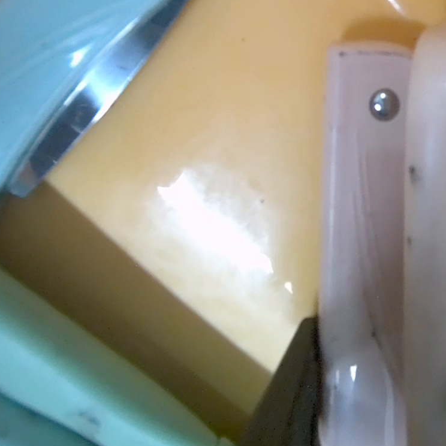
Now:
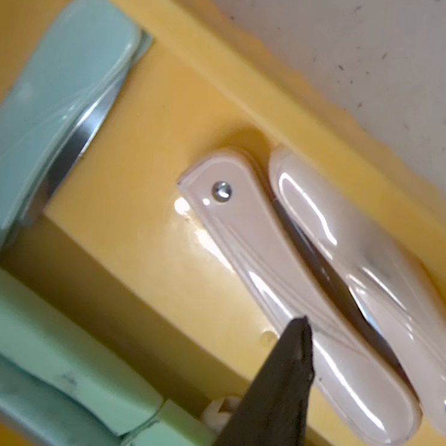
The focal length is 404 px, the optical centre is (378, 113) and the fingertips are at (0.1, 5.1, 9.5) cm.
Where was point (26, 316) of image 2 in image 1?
[25, 329]
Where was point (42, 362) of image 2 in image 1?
[49, 394]
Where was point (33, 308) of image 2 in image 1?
[35, 317]
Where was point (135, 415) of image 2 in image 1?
out of view
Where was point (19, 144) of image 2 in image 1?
[18, 75]
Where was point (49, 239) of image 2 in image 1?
[52, 216]
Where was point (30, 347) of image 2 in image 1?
[29, 374]
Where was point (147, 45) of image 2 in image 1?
out of view
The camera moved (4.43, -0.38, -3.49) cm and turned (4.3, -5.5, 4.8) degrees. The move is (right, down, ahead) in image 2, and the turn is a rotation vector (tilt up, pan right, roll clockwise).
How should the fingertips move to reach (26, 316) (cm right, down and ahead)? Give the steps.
Same point in image 1: (25, 329)
Lens distortion: small
With the camera's turn undone = (25, 329) rotated by (-4.3, 5.5, -4.8) degrees = (94, 379)
Parallax in x = 94 - 26 = 68 px
Pixels from centre = 94 - 378 = -284 px
Depth = (focal length * move right - pixels from centre * move ahead) / parallax = (404 * 4.43 - (-284) * (-3.49)) / 68 = (1789.72 - 991.16) / 68 = 798.56 / 68 = 11.7 cm
Right of the camera: about -10.2 cm
Down from the camera: about 5.6 cm
From the fingertips = (right, down, depth) - fingertips = (-10.2, 5.6, 11.7) - (0.1, 5.1, 9.5) = (-10.3, 0.5, 2.2) cm
Would closing now pinch that exact spot? no
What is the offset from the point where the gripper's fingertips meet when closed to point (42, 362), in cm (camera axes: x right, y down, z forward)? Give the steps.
Same point in image 1: (49, 394)
Lens distortion: small
With the camera's turn undone = (49, 394) rotated by (-4.3, 5.5, -4.8) degrees = (117, 445)
Parallax in y = 445 - 362 = 83 px
Pixels from centre = 445 - 113 = 332 px
Depth = (focal length * move down - pixels from centre * move ahead) / parallax = (404 * (-0.38) - 332 * (-3.49)) / 83 = (-153.52 - (-1158.68)) / 83 = 1005.16 / 83 = 12.1 cm
Right of the camera: about -10.1 cm
Down from the camera: about 7.0 cm
From the fingertips = (right, down, depth) - fingertips = (-10.1, 7.0, 12.1) - (0.1, 5.1, 9.5) = (-10.2, 1.9, 2.6) cm
Would closing now pinch that exact spot? no
